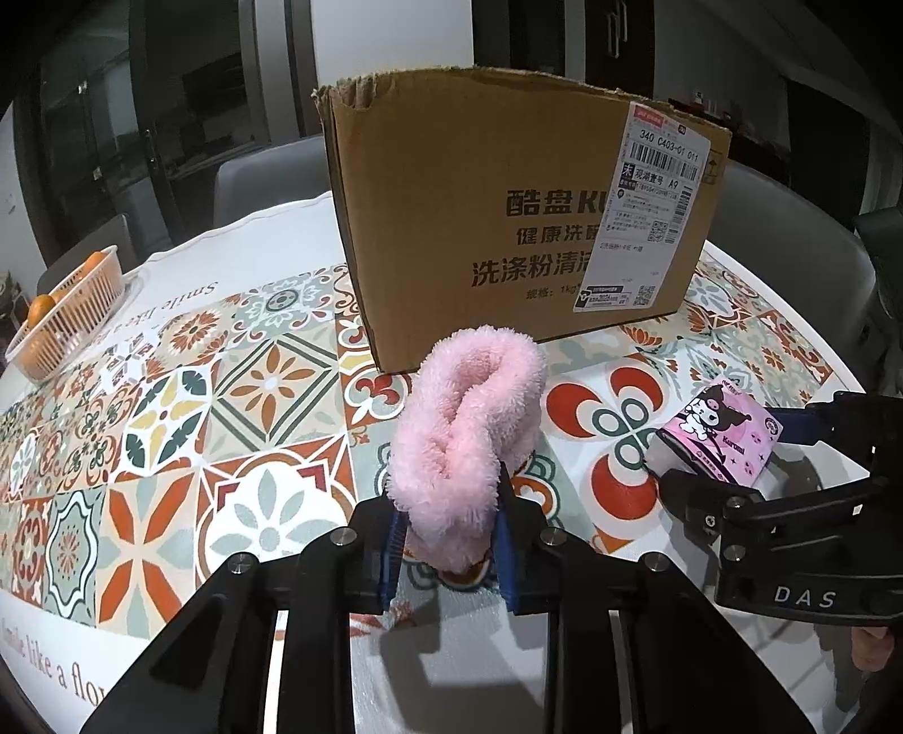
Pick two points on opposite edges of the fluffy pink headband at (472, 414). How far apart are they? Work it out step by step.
Actual size ≈ 8.4 cm
Edges: (408, 550), (513, 330)
Apparent size = √((513 − 408)² + (550 − 330)²) = 244 px
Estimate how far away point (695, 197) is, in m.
0.14
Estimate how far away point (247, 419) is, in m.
0.17
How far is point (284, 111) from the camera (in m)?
0.93
